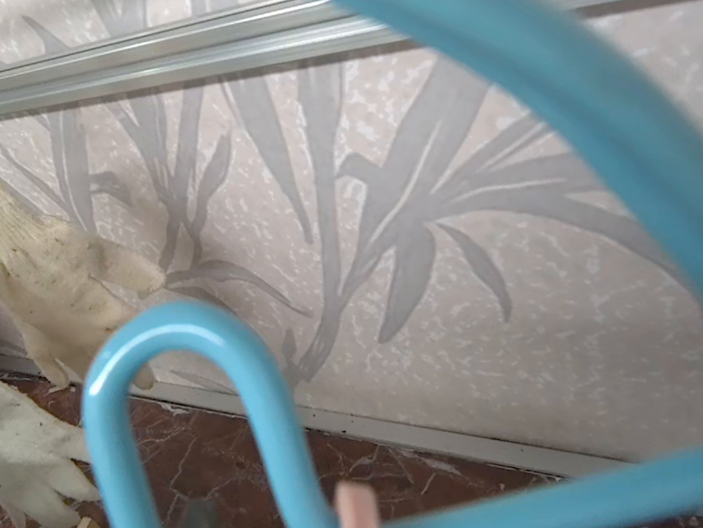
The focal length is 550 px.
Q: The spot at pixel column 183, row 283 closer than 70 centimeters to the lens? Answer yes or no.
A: Yes
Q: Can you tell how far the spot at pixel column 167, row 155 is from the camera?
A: About 45.4 centimeters
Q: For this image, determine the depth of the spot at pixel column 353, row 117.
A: About 38.0 centimeters
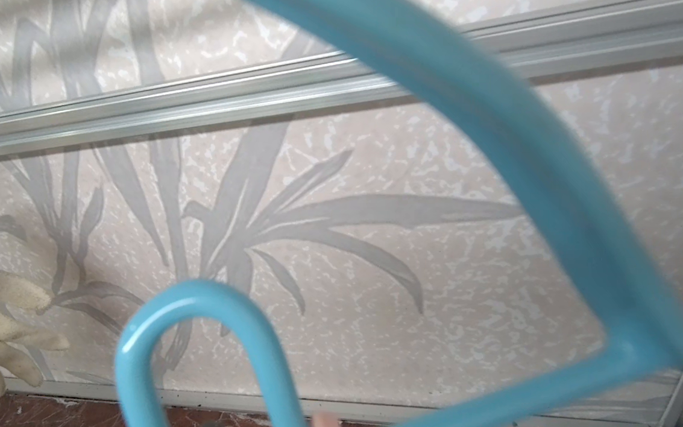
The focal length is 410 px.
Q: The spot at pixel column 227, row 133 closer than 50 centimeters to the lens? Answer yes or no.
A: Yes
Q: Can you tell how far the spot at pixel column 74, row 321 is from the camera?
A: About 51.2 centimeters
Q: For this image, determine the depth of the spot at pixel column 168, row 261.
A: About 43.9 centimeters
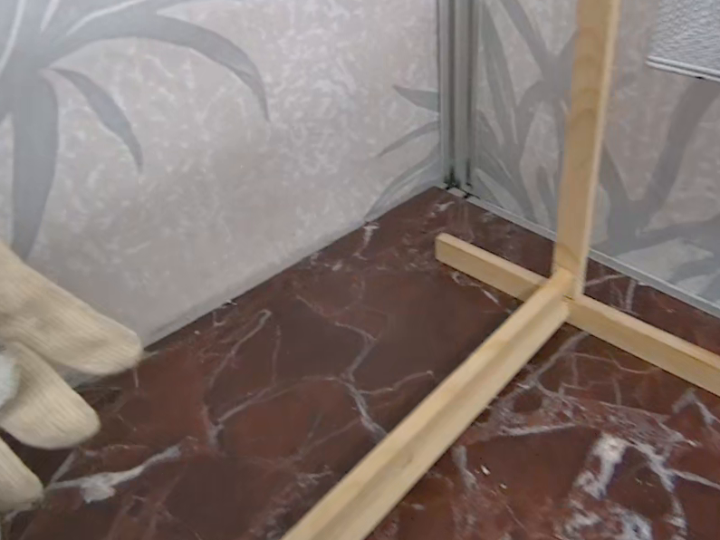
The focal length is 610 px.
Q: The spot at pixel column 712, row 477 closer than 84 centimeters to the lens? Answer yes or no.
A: Yes
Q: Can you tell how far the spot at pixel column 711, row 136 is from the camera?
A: About 51.8 centimeters
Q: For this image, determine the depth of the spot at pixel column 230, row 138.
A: About 55.8 centimeters
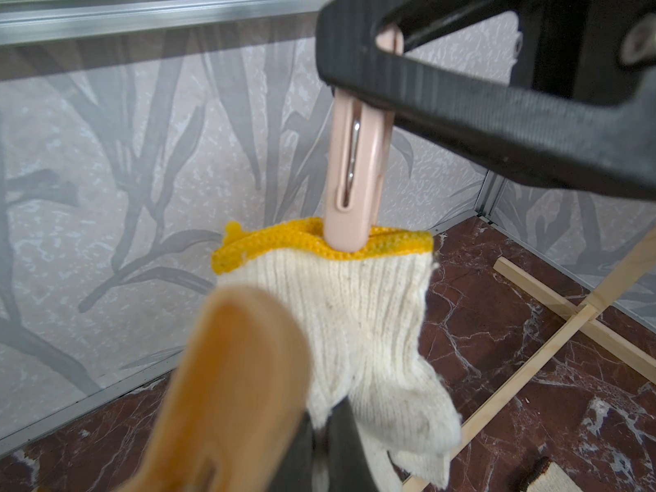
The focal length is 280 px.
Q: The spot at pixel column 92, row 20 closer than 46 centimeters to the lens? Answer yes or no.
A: Yes
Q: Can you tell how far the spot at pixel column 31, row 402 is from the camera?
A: About 35.2 centimeters
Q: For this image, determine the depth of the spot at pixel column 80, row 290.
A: About 30.9 centimeters
